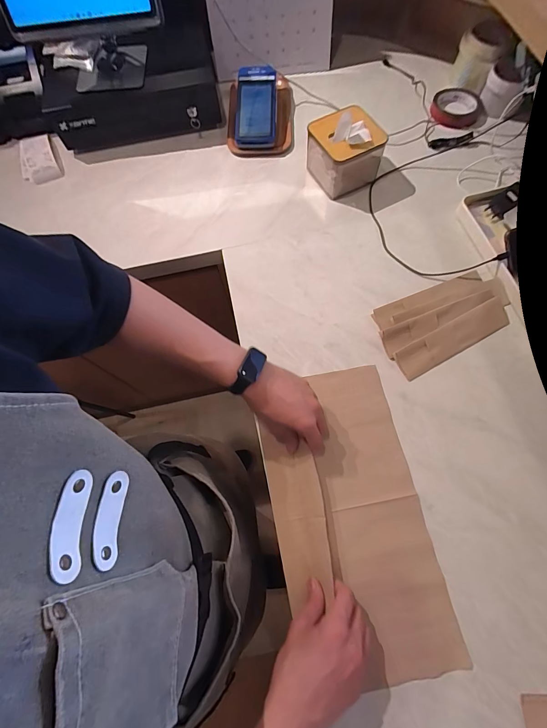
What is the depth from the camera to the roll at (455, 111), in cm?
70.5
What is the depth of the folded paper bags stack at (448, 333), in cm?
54.0
